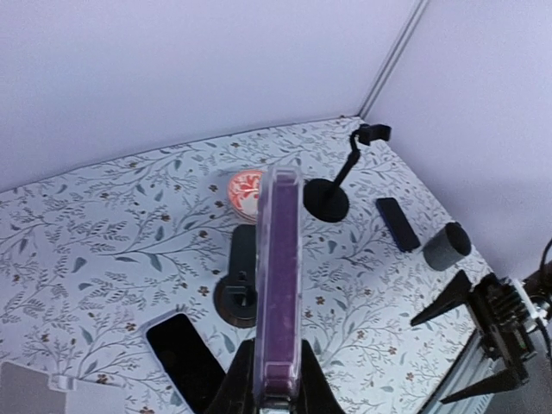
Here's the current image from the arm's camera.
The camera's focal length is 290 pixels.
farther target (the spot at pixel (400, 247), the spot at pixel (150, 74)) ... the spot at pixel (400, 247)
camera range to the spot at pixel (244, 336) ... 410 millimeters
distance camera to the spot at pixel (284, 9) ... 499 millimeters
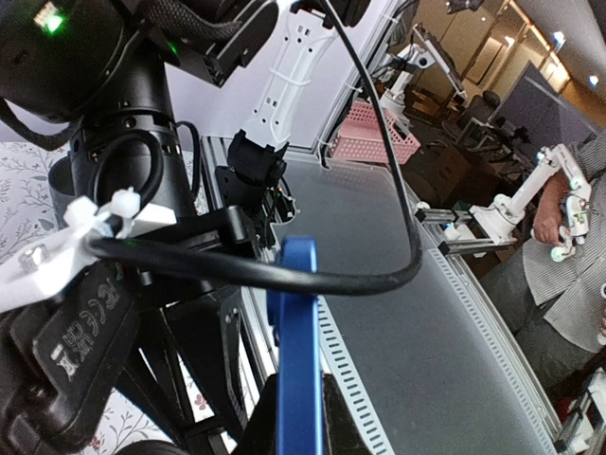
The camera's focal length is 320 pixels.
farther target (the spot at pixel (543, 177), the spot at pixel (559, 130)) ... the spot at pixel (559, 130)
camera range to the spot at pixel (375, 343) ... 461 millimeters
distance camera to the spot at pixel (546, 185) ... 719 millimeters
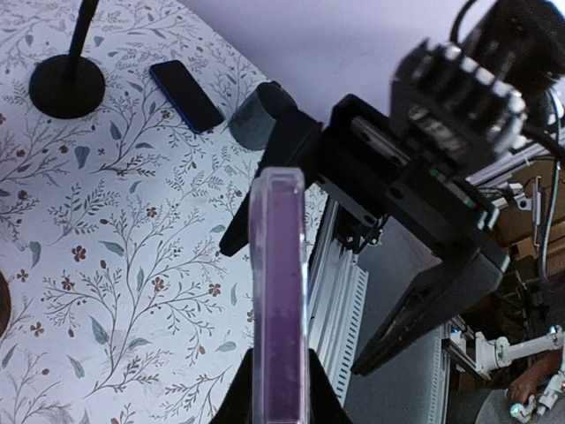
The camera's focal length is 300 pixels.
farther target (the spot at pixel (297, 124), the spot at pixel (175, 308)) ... the spot at pixel (175, 308)
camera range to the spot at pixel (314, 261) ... 499 millimeters
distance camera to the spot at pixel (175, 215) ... 367 millimeters
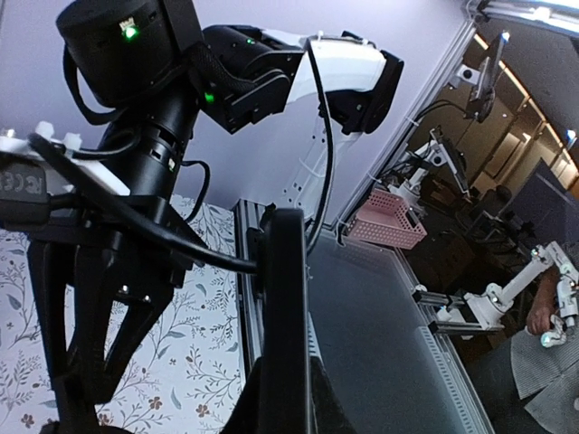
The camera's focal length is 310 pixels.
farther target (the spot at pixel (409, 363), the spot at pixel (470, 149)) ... the spot at pixel (470, 149)
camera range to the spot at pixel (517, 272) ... 2602 millimeters
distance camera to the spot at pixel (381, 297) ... 743 millimeters
